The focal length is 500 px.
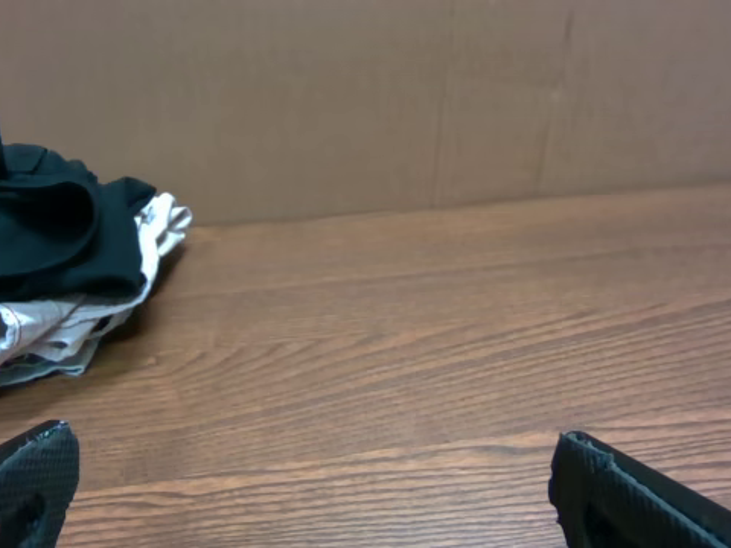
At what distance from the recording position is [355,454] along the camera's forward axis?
30.7 cm

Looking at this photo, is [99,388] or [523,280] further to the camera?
[523,280]

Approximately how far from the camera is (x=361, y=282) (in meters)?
0.49

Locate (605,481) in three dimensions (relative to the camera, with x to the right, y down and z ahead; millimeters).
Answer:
(38, 33, 82)

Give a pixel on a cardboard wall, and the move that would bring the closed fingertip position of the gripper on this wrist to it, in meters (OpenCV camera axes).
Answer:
(440, 92), offset (0.096, -0.245, 0.489)

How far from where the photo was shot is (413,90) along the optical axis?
1.892ft

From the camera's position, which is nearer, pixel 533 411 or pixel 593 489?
pixel 593 489

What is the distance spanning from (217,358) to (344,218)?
0.30m

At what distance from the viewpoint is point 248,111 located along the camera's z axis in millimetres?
548

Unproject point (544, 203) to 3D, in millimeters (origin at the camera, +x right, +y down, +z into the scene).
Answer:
(231, -92, 667)

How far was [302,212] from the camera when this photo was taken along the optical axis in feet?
2.05

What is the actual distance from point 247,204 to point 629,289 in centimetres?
42.2

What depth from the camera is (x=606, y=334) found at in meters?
0.42

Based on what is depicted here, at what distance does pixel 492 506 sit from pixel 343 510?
3.26 inches

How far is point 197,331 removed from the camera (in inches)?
16.36

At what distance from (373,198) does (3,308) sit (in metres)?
0.44

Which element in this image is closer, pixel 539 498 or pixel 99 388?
pixel 539 498

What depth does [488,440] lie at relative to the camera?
0.32m
